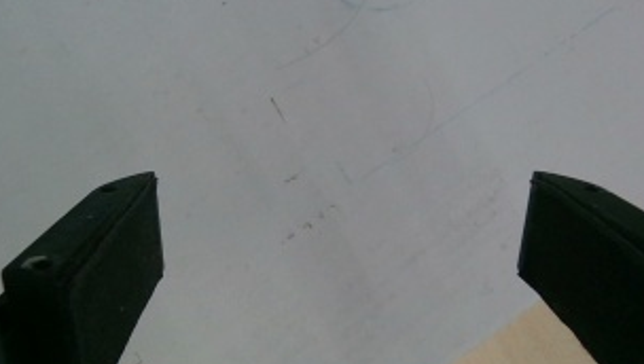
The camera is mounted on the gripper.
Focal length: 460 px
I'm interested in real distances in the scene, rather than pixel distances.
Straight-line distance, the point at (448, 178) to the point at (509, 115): 0.055 metres.
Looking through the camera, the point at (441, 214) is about 0.273 metres away.
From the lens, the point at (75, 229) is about 0.073 metres away.
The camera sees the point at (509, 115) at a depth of 0.281 metres.
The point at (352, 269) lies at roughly 0.264 metres from the camera.
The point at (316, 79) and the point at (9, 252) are 0.188 metres apart.
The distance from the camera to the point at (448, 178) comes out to 0.274 metres.
